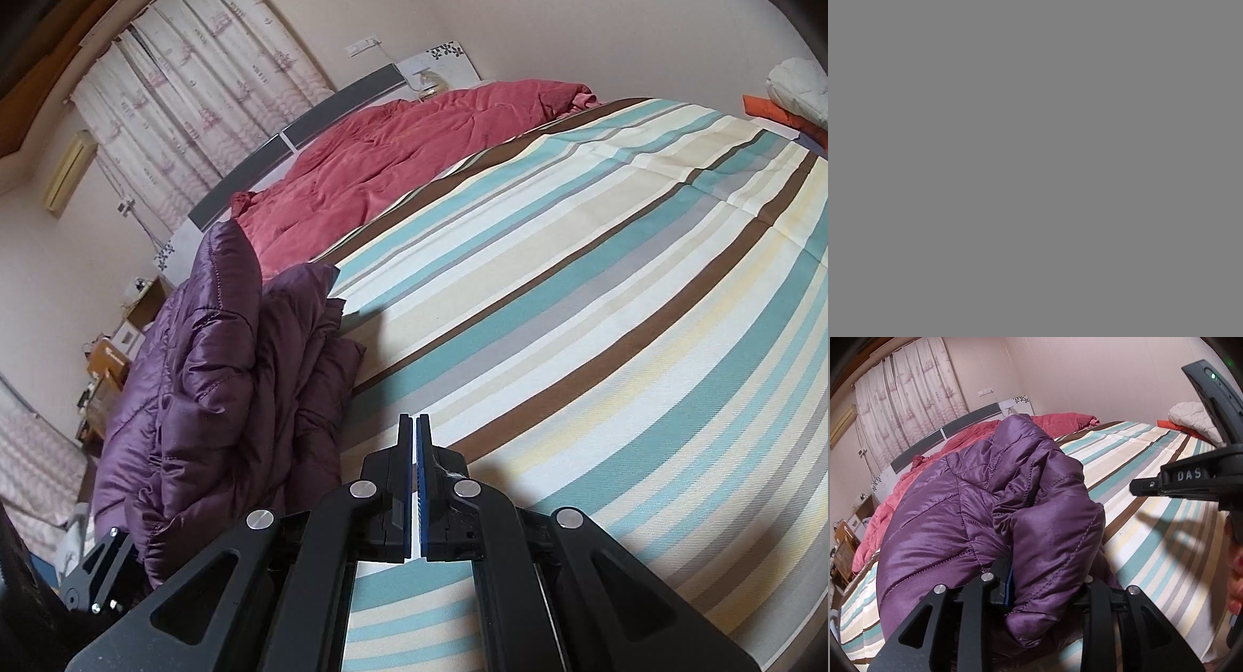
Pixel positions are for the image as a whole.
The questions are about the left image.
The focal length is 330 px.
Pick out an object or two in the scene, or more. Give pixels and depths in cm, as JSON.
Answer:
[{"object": "wide striped-sheeted bed", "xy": [600, 287], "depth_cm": 17.4}, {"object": "crumpled red quilt", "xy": [393, 149], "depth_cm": 74.1}]

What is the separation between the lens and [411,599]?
116 mm

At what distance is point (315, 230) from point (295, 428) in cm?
50.2

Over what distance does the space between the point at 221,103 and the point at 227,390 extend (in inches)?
96.11

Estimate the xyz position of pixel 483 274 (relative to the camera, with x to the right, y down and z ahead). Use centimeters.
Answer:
(5.2, -4.6, 23.6)

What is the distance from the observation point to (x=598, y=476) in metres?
0.115

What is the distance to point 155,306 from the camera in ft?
6.803

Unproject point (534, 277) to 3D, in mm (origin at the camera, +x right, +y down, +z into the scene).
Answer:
(81, -40, 208)

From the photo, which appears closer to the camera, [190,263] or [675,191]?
[675,191]

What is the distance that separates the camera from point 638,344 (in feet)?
0.464

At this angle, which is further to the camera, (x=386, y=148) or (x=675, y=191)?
(x=386, y=148)

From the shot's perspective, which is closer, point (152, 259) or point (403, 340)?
point (403, 340)

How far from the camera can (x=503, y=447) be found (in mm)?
148

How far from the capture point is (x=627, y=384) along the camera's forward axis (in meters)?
0.133

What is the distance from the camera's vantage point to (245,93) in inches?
59.75

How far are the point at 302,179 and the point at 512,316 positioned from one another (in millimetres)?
1484

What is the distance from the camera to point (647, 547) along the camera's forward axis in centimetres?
8.3

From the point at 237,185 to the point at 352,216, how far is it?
1.880 metres
